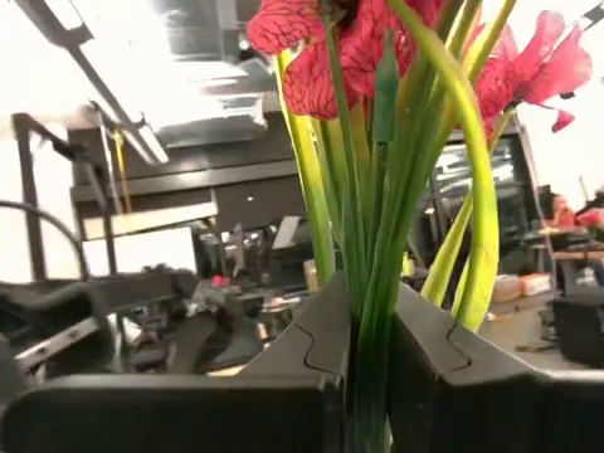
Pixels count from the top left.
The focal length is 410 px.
[request] What depth does the camera see pixel (93, 305) at? In inches, please.
[reply] 12.0
[request] Is pixel (393, 89) at less than 1.8 inches from the camera? Answer yes or no.
[reply] no
[request] Does pixel (585, 227) lie farther from the camera than pixel (529, 59)? Answer yes or no.
[reply] yes
[request] Work out whether pixel (340, 111) or pixel (269, 139) is the more distant one.
[reply] pixel (269, 139)
[request] dist pixel (585, 227) to pixel (340, 111)? In inches, please.
[reply] 150.7
[request] depth of pixel (574, 237)
In inches, please.
[reply] 127.9
